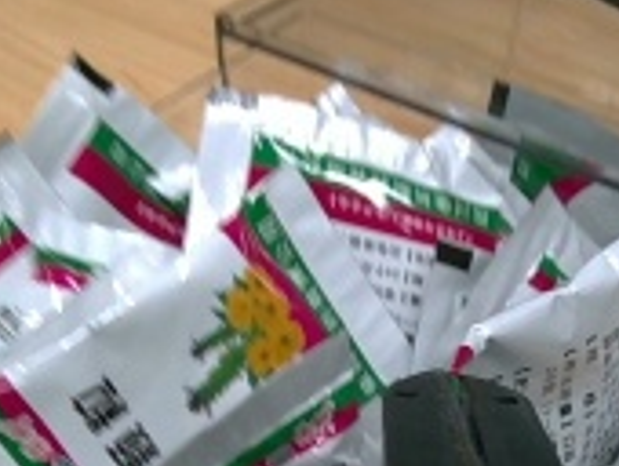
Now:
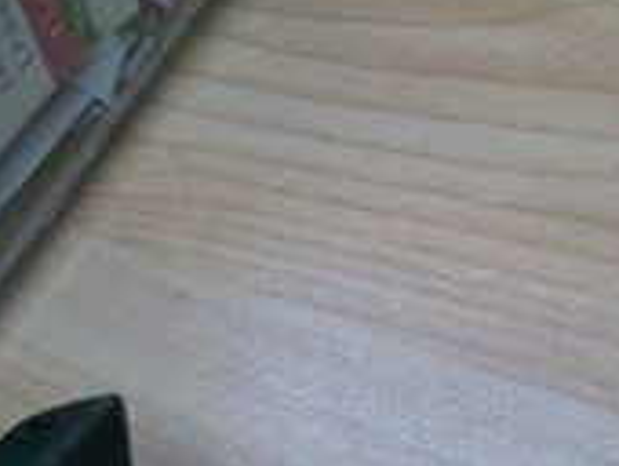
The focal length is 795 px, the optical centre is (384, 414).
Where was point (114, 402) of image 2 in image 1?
out of view
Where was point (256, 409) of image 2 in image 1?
out of view
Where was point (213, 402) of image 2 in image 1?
out of view
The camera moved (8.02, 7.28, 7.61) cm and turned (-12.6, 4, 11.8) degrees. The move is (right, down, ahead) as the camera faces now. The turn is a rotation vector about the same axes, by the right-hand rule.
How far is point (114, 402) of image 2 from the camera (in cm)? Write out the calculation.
Same point in image 1: out of view, so can't triangulate
Estimated depth ≈ 8.4 cm
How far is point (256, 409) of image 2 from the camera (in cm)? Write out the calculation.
Same point in image 1: out of view, so can't triangulate
Estimated depth ≈ 11.1 cm
